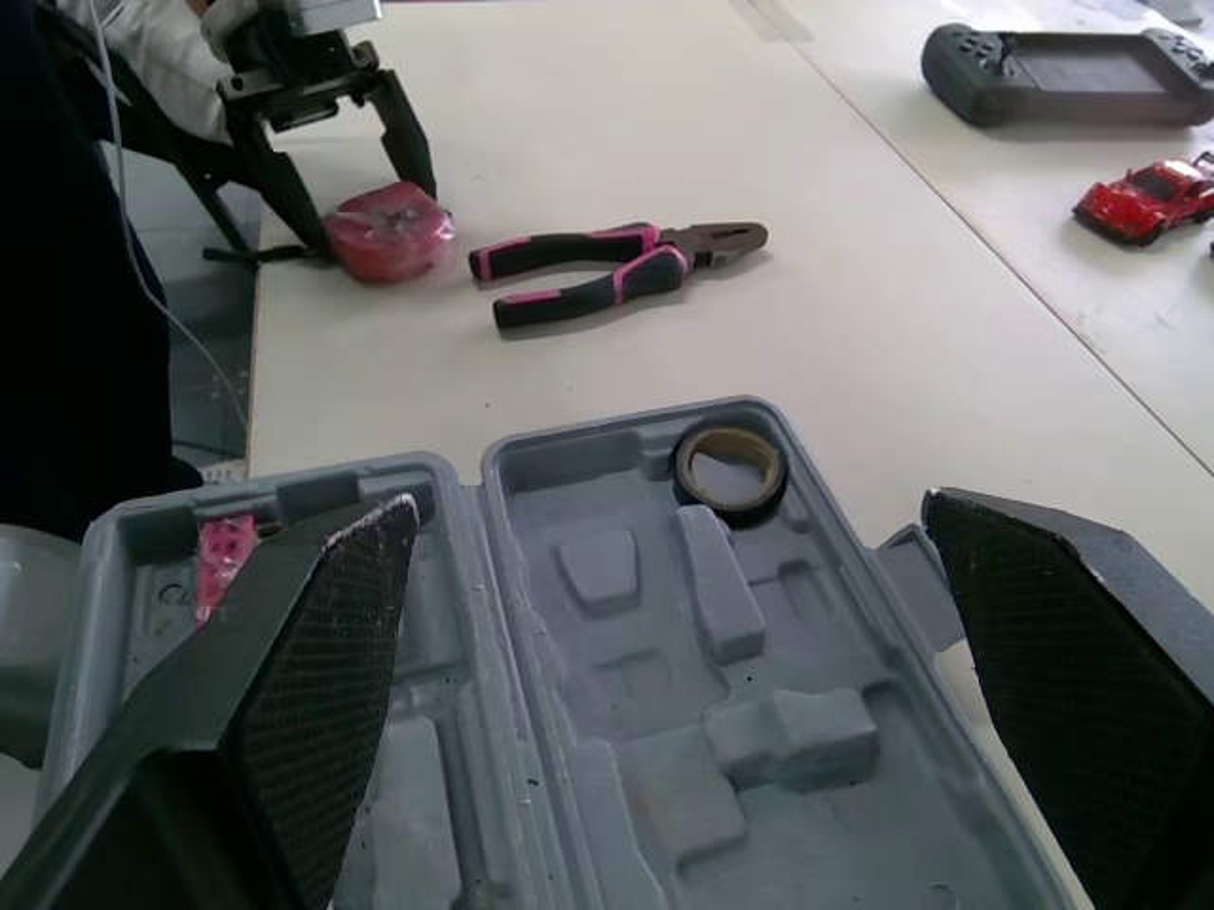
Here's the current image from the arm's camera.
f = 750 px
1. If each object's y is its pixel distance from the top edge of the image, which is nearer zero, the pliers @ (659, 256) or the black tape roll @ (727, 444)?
The pliers
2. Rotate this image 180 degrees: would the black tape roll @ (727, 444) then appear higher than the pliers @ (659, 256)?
Yes
